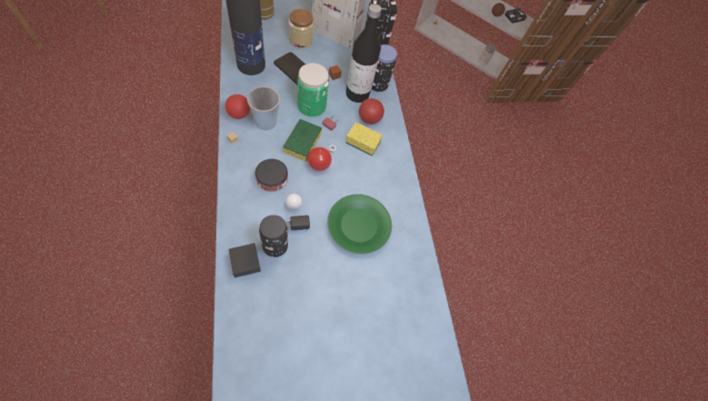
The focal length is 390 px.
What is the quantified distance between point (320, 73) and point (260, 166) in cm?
30.3

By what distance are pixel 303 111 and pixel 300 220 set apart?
0.353m

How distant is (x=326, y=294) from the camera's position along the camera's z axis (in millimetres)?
921

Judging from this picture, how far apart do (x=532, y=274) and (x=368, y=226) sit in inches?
43.09

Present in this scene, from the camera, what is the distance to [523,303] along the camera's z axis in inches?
66.57

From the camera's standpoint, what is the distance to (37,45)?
1.944m

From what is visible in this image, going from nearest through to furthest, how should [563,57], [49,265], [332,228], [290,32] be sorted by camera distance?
[332,228] < [290,32] < [49,265] < [563,57]

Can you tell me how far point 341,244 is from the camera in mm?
966

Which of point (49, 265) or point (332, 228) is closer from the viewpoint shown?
point (332, 228)

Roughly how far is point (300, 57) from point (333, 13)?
0.170 metres

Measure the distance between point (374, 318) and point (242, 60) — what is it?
2.697ft

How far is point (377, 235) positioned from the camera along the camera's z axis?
99.8 cm

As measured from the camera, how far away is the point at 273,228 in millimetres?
847

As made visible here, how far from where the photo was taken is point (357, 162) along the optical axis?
1.102 meters

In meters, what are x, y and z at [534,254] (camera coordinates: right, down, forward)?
(0.826, 0.245, 1.807)

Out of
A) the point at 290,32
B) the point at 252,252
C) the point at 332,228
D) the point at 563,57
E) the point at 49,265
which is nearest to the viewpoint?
the point at 252,252

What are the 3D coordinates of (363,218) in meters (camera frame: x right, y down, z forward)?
(0.025, 0.048, 1.020)

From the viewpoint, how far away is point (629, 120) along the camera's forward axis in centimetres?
228.6

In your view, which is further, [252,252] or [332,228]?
[332,228]

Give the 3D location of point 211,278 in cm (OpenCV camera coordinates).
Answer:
(-57.6, 31.5, 155.6)

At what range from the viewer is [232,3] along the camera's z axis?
0.985m

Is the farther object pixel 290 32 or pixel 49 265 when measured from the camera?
pixel 49 265

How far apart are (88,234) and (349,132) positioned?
1218mm
